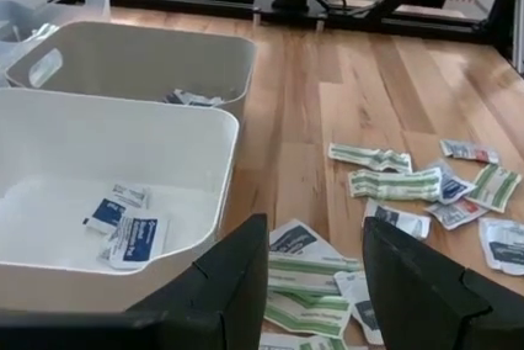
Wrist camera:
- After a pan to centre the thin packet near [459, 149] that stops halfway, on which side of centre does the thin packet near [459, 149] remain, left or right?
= right
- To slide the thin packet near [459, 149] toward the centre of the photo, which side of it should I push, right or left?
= right
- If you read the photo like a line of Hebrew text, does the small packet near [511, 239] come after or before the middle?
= before
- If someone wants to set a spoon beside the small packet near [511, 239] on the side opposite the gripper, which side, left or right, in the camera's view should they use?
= right
